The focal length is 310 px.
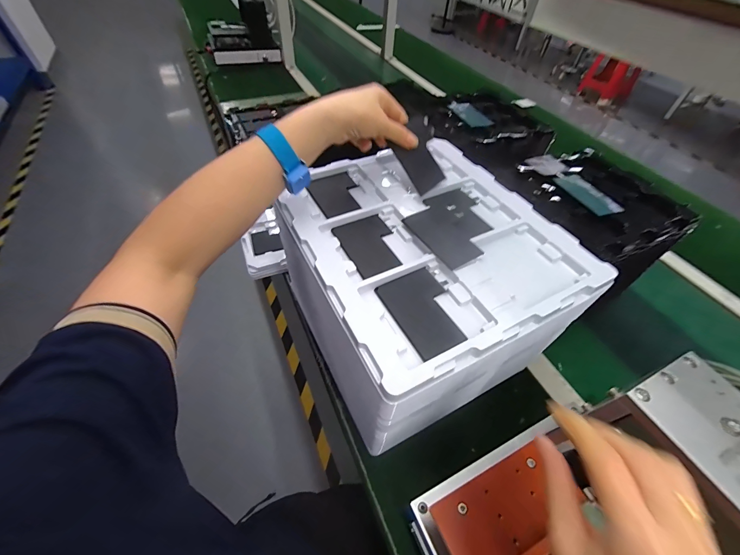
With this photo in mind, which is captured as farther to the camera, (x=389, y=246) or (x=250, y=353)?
(x=250, y=353)

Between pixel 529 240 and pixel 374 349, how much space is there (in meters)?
0.23

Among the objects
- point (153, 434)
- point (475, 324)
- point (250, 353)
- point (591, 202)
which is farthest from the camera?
point (250, 353)

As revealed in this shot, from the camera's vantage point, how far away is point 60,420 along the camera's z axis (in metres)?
0.17

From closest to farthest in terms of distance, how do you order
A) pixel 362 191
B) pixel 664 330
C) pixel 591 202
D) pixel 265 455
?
pixel 362 191 → pixel 591 202 → pixel 664 330 → pixel 265 455

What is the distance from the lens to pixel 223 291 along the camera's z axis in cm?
110.7

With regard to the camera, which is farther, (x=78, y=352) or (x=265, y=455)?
(x=265, y=455)

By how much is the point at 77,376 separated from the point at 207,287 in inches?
36.57

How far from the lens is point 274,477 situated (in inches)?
36.55

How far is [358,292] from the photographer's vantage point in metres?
0.30

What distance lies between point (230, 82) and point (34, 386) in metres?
1.35

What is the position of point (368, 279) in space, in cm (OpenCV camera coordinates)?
(-0.2, 0.2, 31.3)

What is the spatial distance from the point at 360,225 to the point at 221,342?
2.671 ft

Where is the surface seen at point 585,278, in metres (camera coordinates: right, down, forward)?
(0.224, 0.001, 0.327)

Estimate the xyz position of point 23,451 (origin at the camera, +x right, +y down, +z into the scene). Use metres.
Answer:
(-0.174, 0.087, 0.158)

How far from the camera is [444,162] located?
1.515 ft

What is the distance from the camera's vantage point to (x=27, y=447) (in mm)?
159

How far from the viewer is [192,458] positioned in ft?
2.66

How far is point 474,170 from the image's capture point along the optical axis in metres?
0.44

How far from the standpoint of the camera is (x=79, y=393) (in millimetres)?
186

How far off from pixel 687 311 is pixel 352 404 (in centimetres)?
67.0

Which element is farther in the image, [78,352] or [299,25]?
[299,25]

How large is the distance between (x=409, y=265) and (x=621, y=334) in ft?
1.75
